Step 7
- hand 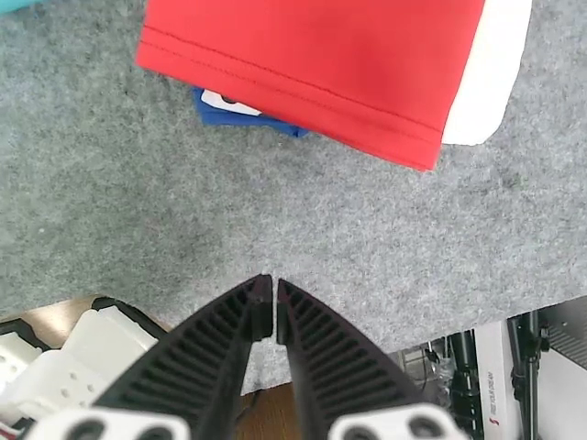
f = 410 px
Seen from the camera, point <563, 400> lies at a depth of 1.004 meters.
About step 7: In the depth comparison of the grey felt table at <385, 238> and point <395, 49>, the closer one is point <395, 49>.
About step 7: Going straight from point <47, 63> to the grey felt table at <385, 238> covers 0.210 meters.
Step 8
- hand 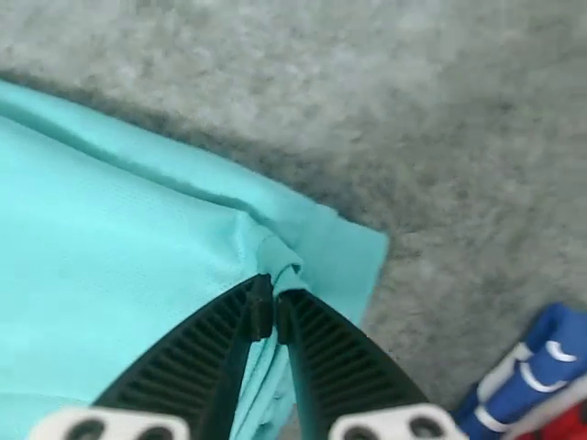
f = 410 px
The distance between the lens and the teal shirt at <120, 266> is 0.144 meters.
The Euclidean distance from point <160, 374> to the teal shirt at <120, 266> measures 0.068 meters.
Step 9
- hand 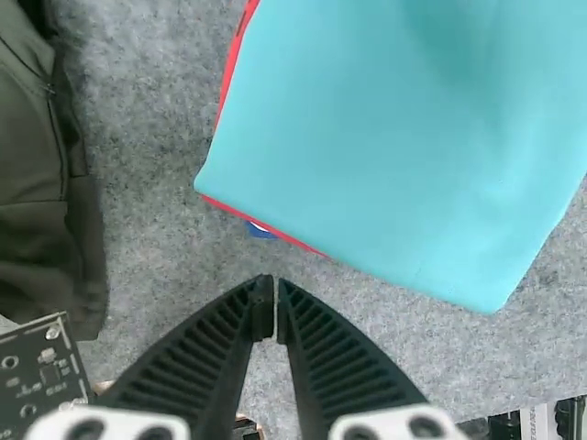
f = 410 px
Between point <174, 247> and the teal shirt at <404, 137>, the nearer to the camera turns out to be the teal shirt at <404, 137>.
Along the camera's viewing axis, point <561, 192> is 0.156 meters out.
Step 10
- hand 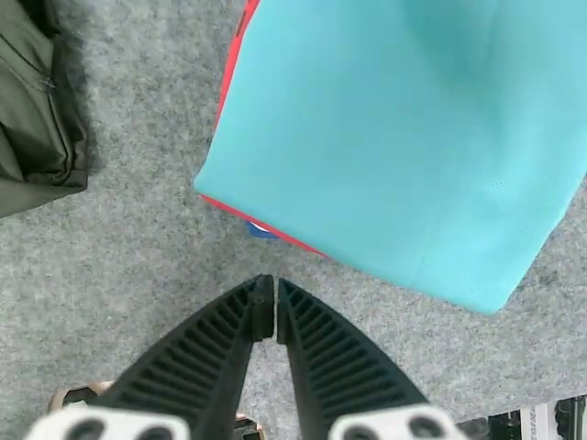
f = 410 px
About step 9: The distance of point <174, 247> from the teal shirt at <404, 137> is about 0.152 meters.
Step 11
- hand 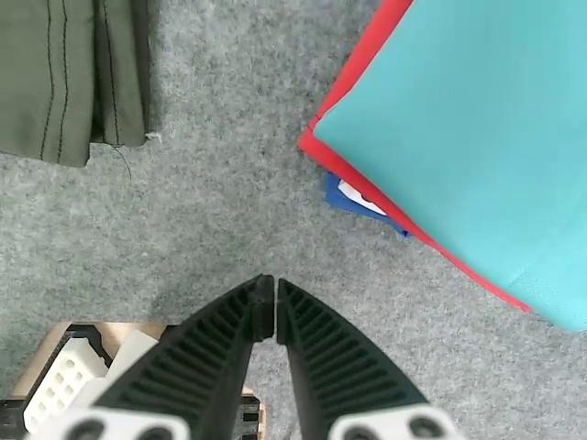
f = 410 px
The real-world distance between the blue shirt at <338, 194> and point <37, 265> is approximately 0.169 meters.
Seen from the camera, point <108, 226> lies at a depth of 0.226 meters.
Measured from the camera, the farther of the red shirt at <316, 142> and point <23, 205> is point <23, 205>.
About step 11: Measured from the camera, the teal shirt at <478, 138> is 0.162 meters away.
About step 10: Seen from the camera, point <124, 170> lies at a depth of 0.233 meters.
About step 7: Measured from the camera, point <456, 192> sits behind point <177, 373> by 0.179 meters.
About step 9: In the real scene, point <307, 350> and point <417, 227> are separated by 0.089 meters, point to point.
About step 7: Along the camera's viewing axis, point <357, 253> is 0.264 meters out.
